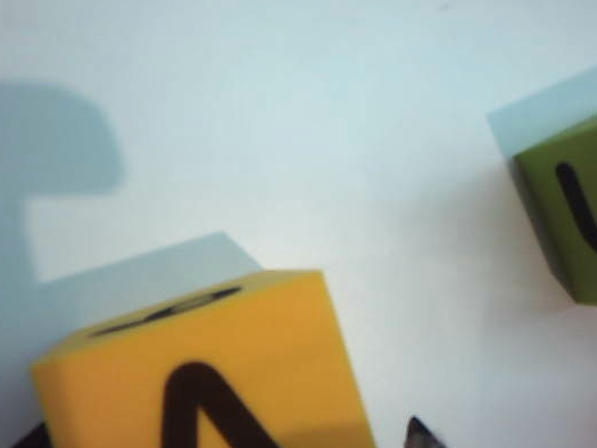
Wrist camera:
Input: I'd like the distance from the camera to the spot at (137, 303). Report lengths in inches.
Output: 5.1
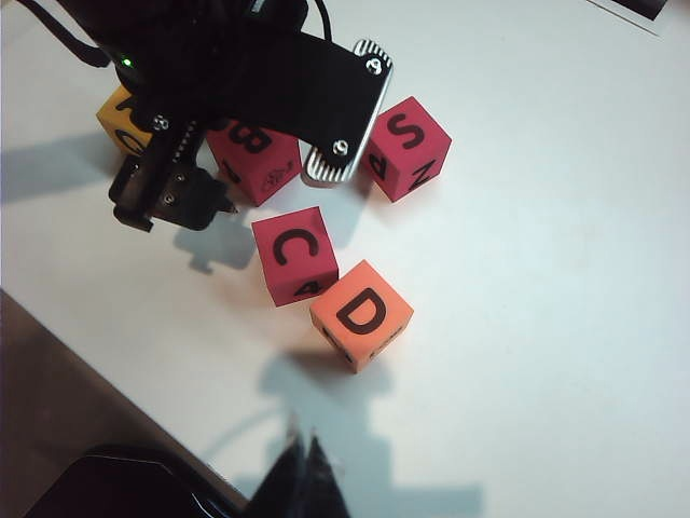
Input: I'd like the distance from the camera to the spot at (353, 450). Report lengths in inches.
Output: 13.5
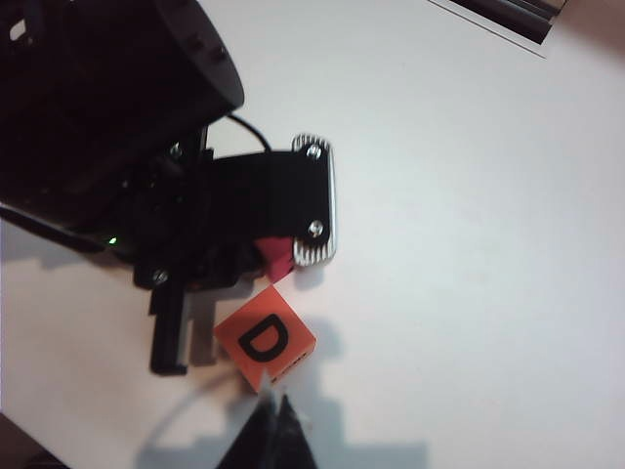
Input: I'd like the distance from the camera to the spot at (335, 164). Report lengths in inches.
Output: 16.1
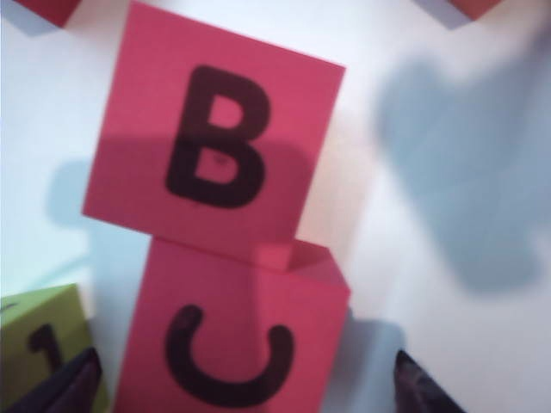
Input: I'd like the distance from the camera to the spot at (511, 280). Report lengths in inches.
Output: 5.8
